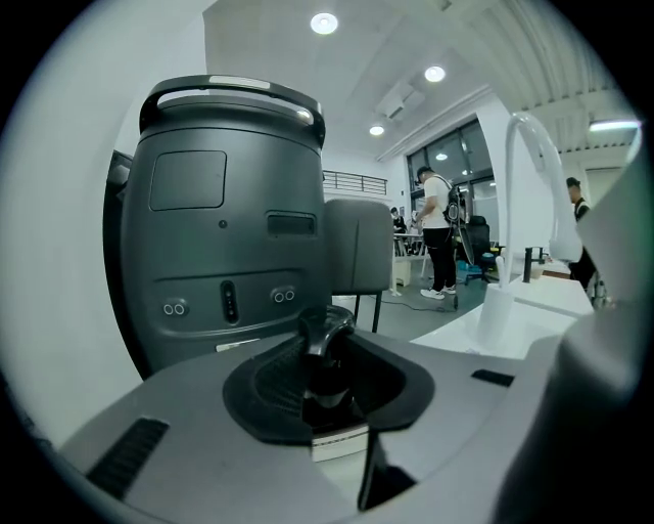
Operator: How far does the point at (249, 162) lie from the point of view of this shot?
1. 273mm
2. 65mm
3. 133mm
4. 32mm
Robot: 1
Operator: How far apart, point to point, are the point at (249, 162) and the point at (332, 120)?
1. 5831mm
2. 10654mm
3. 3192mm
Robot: 1
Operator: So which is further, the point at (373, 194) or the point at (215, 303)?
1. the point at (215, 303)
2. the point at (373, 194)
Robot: 2
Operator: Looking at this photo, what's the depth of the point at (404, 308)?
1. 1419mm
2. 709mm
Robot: 1
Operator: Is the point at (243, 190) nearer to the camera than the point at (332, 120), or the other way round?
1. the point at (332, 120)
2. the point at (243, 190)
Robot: 2
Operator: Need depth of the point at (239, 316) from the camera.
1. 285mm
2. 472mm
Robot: 1
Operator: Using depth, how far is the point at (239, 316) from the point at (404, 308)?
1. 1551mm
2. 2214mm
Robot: 1
